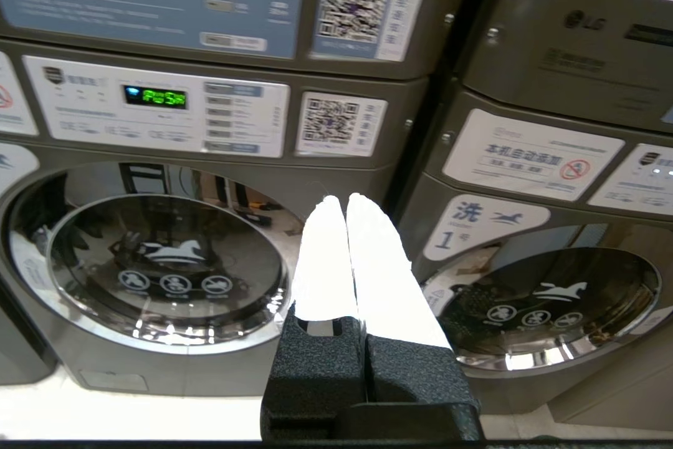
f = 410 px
Let me know the length of the drying-instruction label at (x=518, y=156). No need to be exact. Tell me briefly. around 19 centimetres
The blue instruction sticker at (x=363, y=27) from the blue label at (x=247, y=27), distance? No need to be exact. Answer in a sentence. That's roughly 12 centimetres.
What's nearer the camera in this picture, the drying-instruction label at (x=518, y=156) or the blue label at (x=247, y=27)? Answer in a sentence. The blue label sits closer.
